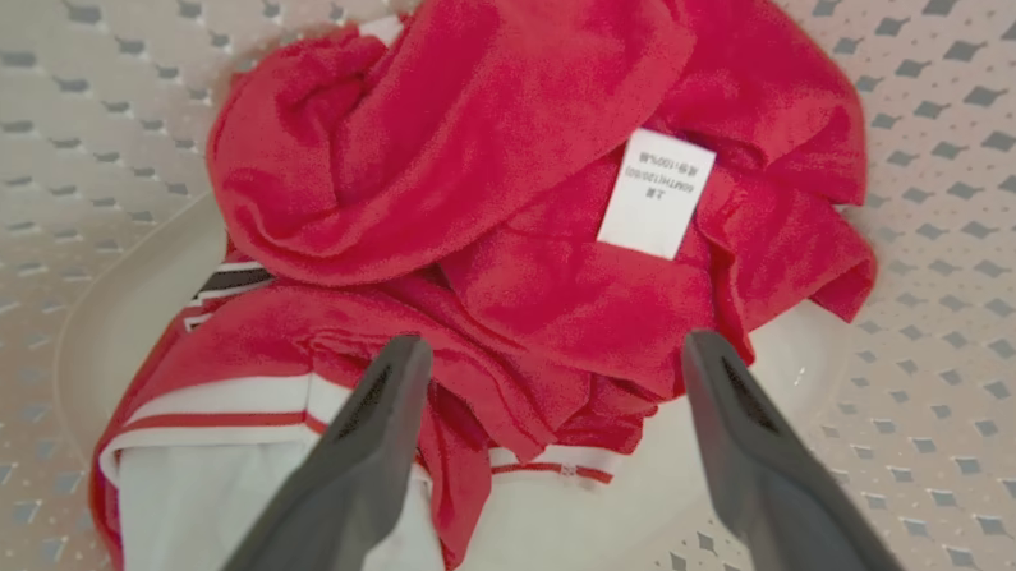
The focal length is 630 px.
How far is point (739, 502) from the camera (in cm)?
8.3
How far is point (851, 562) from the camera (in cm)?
6.5
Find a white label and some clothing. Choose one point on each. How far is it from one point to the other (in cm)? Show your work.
White label: at (654, 192), depth ≈ 17.5 cm
Clothing: at (518, 106), depth ≈ 15.8 cm
Offset in the image plane ≈ 4.2 cm
Depth offset = 17.5 - 15.8 = 1.7 cm
Total distance = √(offset in the image plane² + depth offset²) = √(4.2² + 1.7²) = 4.5 cm
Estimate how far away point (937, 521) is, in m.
0.177
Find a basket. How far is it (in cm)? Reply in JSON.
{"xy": [1005, 70], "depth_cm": 13.9}
